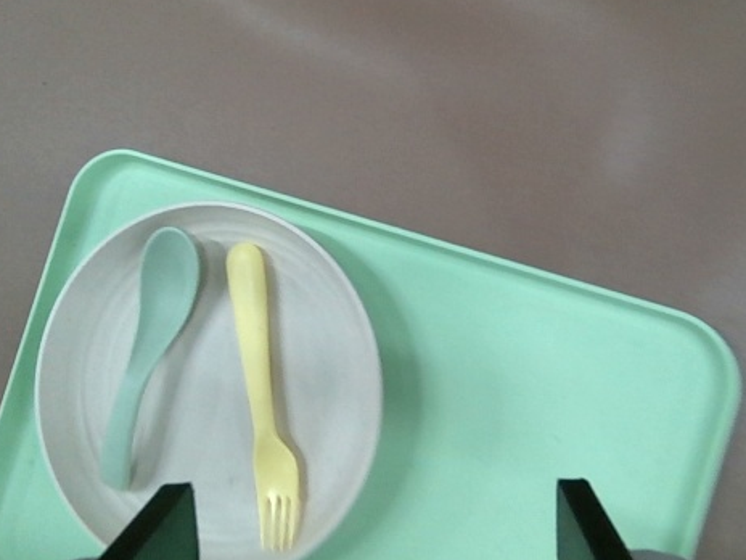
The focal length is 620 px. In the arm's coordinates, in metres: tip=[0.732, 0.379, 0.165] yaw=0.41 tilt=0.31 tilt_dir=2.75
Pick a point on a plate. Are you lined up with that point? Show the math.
Plate: at (195, 438)
Going straight down, the gripper lands at: (463, 417)
Offset right in the picture ~ -0.146 m
Offset up in the picture ~ -0.013 m
Picture right, in the arm's axes = (cos(yaw), sin(yaw)) = (cos(0.41), sin(0.41)) = (0.917, 0.399)
Picture up, in the arm's axes = (-sin(yaw), cos(yaw)) = (-0.399, 0.917)
Move = offset right * picture right + offset up * picture up = -0.146 * (0.917, 0.399) + (-0.013) * (-0.399, 0.917) = (-0.129, -0.070) m
Goal = tip + move = (0.732, 0.379) + (-0.129, -0.070) = (0.603, 0.309) m
Distance to move = sqrt((-0.129)**2 + (-0.070)**2) = 0.147 m
Lined up (within 0.02 m)? 0.147 >= 0.02, so no
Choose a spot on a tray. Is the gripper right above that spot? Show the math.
Tray: at (528, 377)
Going straight down, the gripper lands at: (463, 417)
Offset right in the picture ~ 0.033 m
Offset up in the picture ~ 0.021 m
Picture right, in the arm's axes = (cos(yaw), sin(yaw)) = (cos(0.41), sin(0.41)) = (0.917, 0.399)
Picture up, in the arm's axes = (-sin(yaw), cos(yaw)) = (-0.399, 0.917)
Move = offset right * picture right + offset up * picture up = 0.033 * (0.917, 0.399) + 0.021 * (-0.399, 0.917) = (0.022, 0.032) m
Goal = tip + move = (0.732, 0.379) + (0.022, 0.032) = (0.754, 0.411) m
Distance to move = sqrt(0.022**2 + 0.032**2) = 0.039 m
Lined up (within 0.02 m)? 0.039 >= 0.02, so no
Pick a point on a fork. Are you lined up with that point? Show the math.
Fork: at (277, 473)
Going straight down, the gripper lands at: (463, 417)
Offset right in the picture ~ -0.097 m
Offset up in the picture ~ -0.029 m
Picture right, in the arm's axes = (cos(yaw), sin(yaw)) = (cos(0.41), sin(0.41)) = (0.917, 0.399)
Picture up, in the arm's axes = (-sin(yaw), cos(yaw)) = (-0.399, 0.917)
Move = offset right * picture right + offset up * picture up = -0.097 * (0.917, 0.399) + (-0.029) * (-0.399, 0.917) = (-0.077, -0.065) m
Goal = tip + move = (0.732, 0.379) + (-0.077, -0.065) = (0.655, 0.314) m
Distance to move = sqrt((-0.077)**2 + (-0.065)**2) = 0.101 m
Lined up (within 0.02 m)? 0.101 >= 0.02, so no
